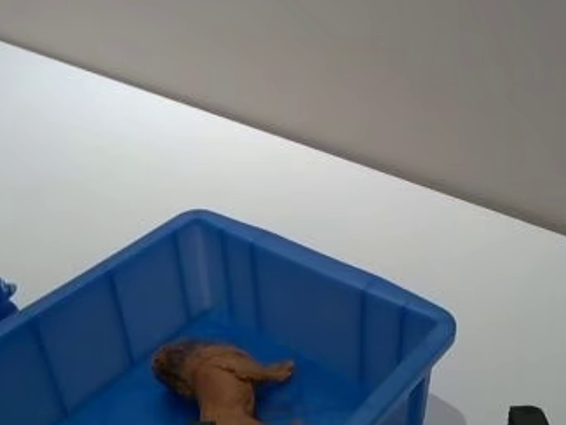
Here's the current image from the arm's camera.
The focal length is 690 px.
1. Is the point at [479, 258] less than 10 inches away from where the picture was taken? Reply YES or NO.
NO
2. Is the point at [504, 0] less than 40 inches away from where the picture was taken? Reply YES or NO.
YES
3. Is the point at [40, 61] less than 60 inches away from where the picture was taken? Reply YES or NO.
YES
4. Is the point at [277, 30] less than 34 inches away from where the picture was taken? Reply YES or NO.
YES
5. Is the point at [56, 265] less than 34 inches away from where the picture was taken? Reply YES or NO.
YES
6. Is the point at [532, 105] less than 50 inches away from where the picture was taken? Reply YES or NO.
YES
